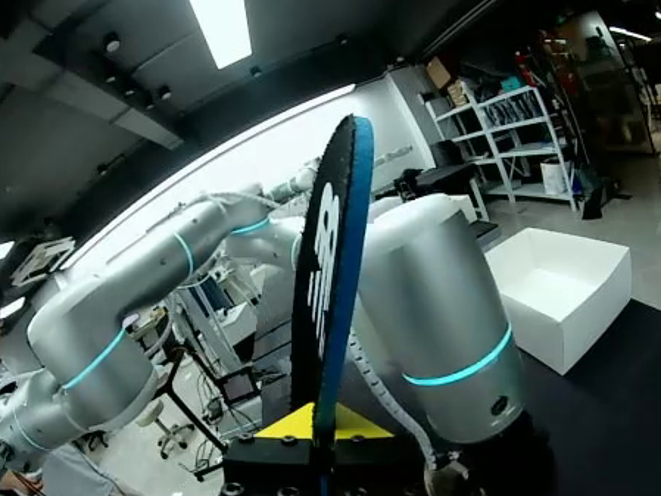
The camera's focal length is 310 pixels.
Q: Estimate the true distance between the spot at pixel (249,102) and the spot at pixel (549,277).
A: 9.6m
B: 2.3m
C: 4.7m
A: C
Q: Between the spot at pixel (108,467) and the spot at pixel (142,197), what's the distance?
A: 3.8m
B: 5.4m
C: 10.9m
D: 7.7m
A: A
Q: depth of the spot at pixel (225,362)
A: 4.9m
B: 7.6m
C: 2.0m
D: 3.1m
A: C
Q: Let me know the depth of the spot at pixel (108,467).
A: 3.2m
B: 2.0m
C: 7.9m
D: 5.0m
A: B
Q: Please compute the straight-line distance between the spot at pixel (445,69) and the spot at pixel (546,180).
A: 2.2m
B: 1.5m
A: A
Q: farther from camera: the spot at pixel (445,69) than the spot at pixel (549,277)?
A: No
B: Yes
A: B
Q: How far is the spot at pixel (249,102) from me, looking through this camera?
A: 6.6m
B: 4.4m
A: B
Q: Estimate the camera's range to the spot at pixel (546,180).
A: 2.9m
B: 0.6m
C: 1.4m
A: A
